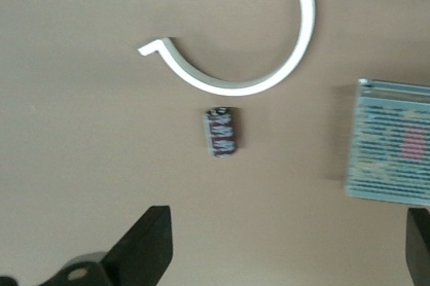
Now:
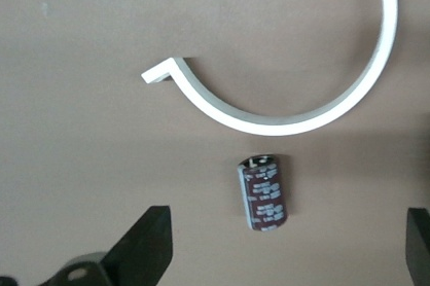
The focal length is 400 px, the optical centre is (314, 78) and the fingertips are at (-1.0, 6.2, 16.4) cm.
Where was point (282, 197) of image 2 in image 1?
[234, 136]
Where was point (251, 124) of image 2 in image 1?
[214, 87]
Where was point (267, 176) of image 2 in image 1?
[224, 122]
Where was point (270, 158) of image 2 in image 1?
[226, 110]
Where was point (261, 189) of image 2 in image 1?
[219, 130]
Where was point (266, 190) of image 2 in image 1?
[222, 131]
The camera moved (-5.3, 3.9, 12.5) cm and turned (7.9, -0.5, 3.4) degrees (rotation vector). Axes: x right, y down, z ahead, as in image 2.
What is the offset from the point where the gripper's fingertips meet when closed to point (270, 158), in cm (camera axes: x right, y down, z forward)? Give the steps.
Same point in image 1: (226, 110)
Lens distortion: small
Without the rotation = (226, 110) rotated by (-7.9, 0.5, -3.4) degrees = (232, 172)
Shift in x = 232 - 270 = -38 px
Pixels from centre = 232 - 314 = -82 px
Depth = (focal length · move right - pixels from centre · move ahead) / shift = (400 · (-5.3) - (-82) · 12.5) / (-38) = (-2120 - (-1025)) / (-38) = -1095 / (-38) = 28.8 cm
Right of the camera = (x - centre x) · depth / focal length = (270 - 314) · 28.8 / 400 = -3.2 cm
Down from the camera = (y - centre y) · depth / focal length = (158 - 78) · 28.8 / 400 = 5.8 cm
From the fingertips = (right, down, depth) - fingertips = (-3.2, 5.8, 28.8) - (-1.0, 6.2, 16.4) = (-2.2, -0.4, 12.4) cm
Between the fingers? no
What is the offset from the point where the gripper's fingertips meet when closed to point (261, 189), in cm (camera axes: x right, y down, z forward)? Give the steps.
Same point in image 1: (219, 130)
Lens distortion: small
Without the rotation = (219, 130) rotated by (-7.9, 0.5, -3.4) degrees = (225, 193)
Shift in x = 225 - 261 = -36 px
Pixels from centre = 225 - 314 = -89 px
Depth = (focal length · move right - pixels from centre · move ahead) / shift = (400 · (-5.3) - (-89) · 12.5) / (-36) = (-2120 - (-1112.5)) / (-36) = -1007.5 / (-36) = 28.0 cm
Right of the camera = (x - centre x) · depth / focal length = (261 - 314) · 28.0 / 400 = -3.7 cm
Down from the camera = (y - centre y) · depth / focal length = (189 - 78) · 28.0 / 400 = 7.8 cm
From the fingertips = (right, down, depth) - fingertips = (-3.7, 7.8, 28.0) - (-1.0, 6.2, 16.4) = (-2.7, 1.6, 11.6) cm
Between the fingers? no
